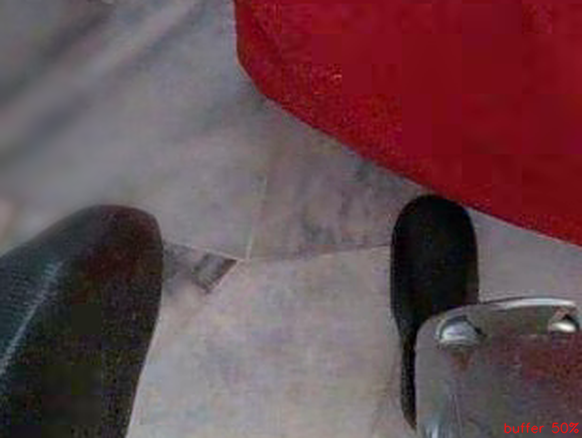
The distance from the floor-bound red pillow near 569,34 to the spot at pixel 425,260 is 291 millimetres.
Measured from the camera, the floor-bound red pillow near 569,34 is 319 millimetres away.
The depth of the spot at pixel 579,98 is 345 millimetres.
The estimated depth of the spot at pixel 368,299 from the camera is 636 millimetres.
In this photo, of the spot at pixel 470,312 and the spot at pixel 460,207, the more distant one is the spot at pixel 460,207.
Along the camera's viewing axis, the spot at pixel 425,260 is 587 millimetres out.
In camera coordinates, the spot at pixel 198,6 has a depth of 636 millimetres.
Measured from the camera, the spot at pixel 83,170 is 665 millimetres away.
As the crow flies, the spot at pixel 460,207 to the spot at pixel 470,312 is 237 millimetres.
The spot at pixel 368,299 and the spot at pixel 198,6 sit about 283 millimetres from each other.
